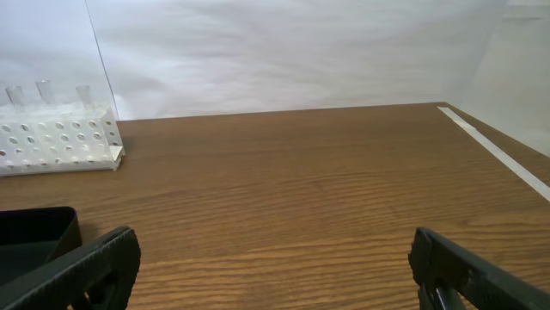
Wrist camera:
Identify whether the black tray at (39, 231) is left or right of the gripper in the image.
My answer: left.

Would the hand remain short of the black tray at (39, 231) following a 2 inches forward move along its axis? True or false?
True.

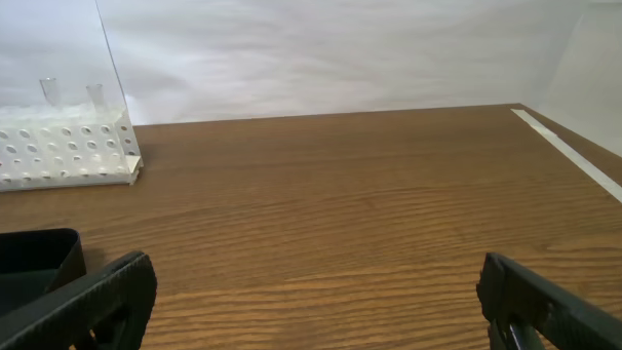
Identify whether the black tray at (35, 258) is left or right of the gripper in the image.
My answer: left.

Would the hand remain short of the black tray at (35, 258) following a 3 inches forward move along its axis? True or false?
True.

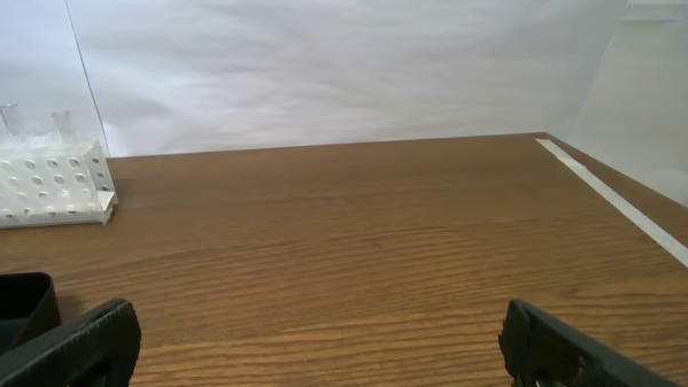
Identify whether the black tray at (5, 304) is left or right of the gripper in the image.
My answer: left.

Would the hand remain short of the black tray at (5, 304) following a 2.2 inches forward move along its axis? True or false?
True.

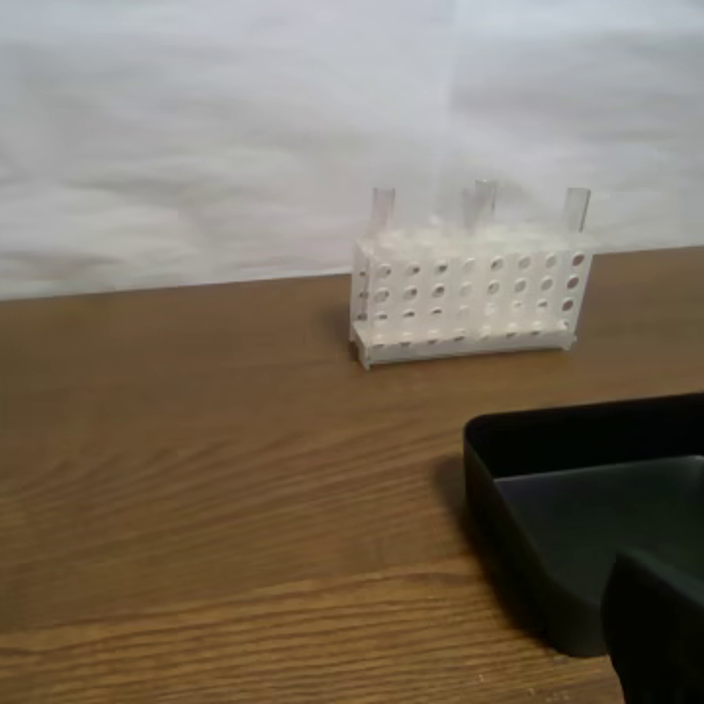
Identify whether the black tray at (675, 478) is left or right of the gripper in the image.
My answer: right.

